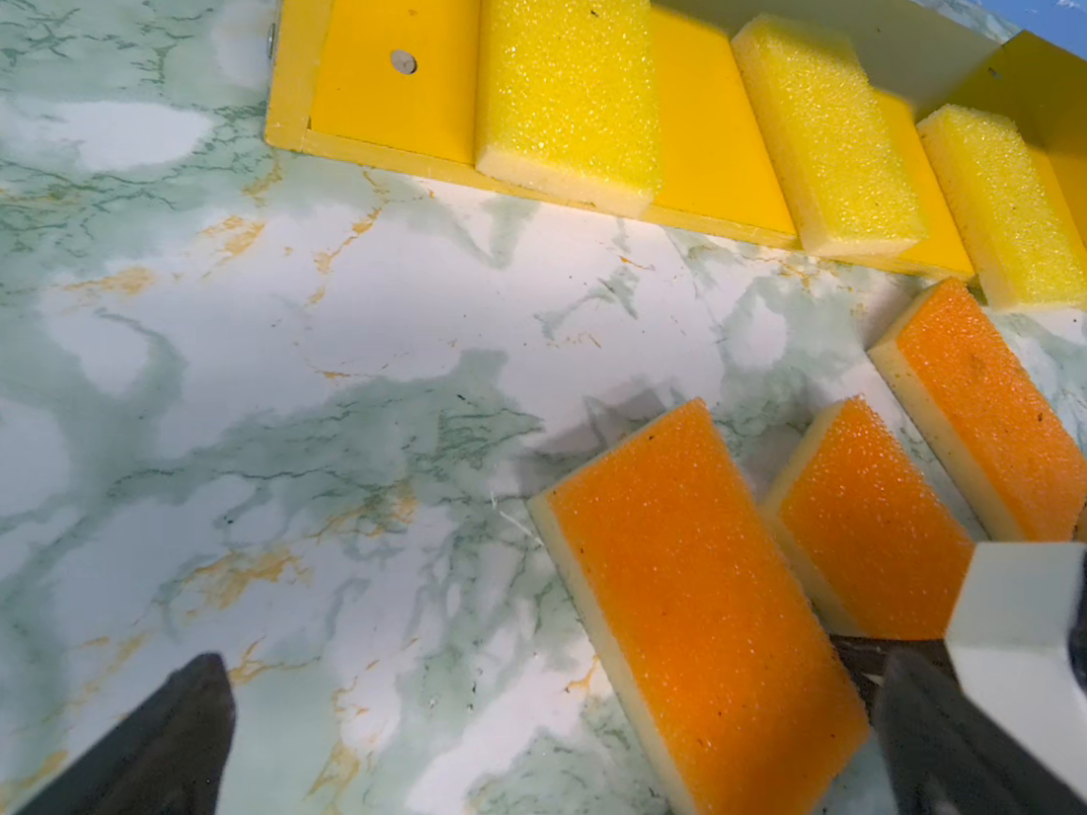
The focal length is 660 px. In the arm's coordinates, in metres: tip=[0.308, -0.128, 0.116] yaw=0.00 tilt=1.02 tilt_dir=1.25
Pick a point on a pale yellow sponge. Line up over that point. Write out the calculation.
Pale yellow sponge: at (566, 38)
Where the gripper would land: (364, 683)
Offset right in the image ~ 0.043 m
Offset up in the image ~ 0.207 m
Image right, in the arm's axes = (cos(yaw), sin(yaw)) = (cos(0.00), sin(0.00)) = (1.000, 0.000)
Image up, in the arm's axes = (-sin(yaw), cos(yaw)) = (0.000, 1.000)
Move = offset right * image right + offset up * image up = 0.043 * (1.000, 0.000) + 0.207 * (0.000, 1.000) = (0.043, 0.207) m
New position = tip + move = (0.308, -0.128) + (0.043, 0.207) = (0.351, 0.079) m
Length of the move = sqrt(0.043**2 + 0.207**2) = 0.211 m
Already lined up (within 0.02 m)? 0.211 >= 0.02, so no
